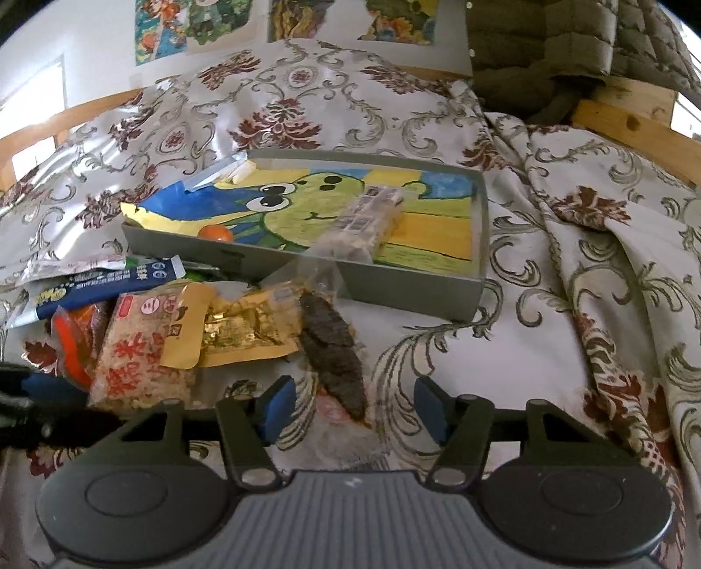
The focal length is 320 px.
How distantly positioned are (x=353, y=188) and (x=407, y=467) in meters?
0.33

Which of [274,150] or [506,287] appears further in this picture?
[274,150]

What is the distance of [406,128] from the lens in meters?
0.47

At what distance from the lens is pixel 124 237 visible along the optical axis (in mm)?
304

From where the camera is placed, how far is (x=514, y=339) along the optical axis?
0.632ft

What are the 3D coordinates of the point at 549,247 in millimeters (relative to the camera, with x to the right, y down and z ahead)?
(183, -53, 262)

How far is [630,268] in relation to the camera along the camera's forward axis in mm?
188

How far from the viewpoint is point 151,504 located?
1.62 inches

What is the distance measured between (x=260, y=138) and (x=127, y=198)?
0.761 ft

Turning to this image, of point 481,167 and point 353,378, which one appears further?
point 481,167

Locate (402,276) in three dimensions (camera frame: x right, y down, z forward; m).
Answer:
(0.029, -0.017, 0.198)

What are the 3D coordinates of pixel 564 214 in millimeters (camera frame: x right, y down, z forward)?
(226, -96, 287)

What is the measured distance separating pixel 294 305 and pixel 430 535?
0.17 m

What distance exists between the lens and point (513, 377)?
0.17 m

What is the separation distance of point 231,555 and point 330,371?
13.5 centimetres

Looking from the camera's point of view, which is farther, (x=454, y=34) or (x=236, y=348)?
(x=454, y=34)

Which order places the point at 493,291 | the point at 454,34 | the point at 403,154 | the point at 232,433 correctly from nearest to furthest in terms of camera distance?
the point at 232,433
the point at 493,291
the point at 403,154
the point at 454,34

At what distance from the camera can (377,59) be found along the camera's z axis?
0.59m

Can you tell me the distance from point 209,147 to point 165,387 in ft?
1.39

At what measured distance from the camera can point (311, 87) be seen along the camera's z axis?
509 mm

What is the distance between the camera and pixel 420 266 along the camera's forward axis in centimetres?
25.7

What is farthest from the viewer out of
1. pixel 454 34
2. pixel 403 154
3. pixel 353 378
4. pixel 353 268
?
pixel 454 34

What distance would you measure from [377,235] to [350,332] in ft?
0.33
